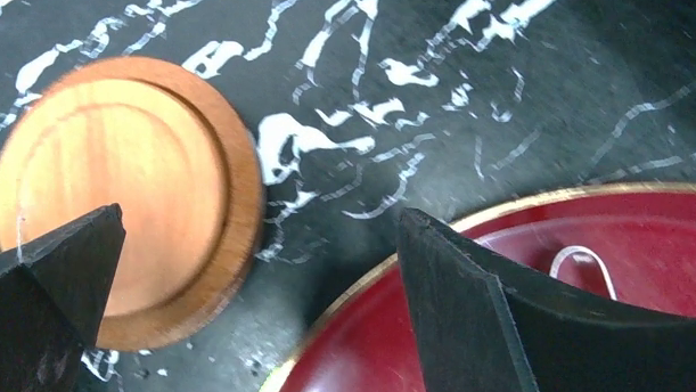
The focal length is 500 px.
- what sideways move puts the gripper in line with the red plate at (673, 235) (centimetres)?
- Right 15.3 cm
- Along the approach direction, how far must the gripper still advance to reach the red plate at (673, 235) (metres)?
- About 0.011 m
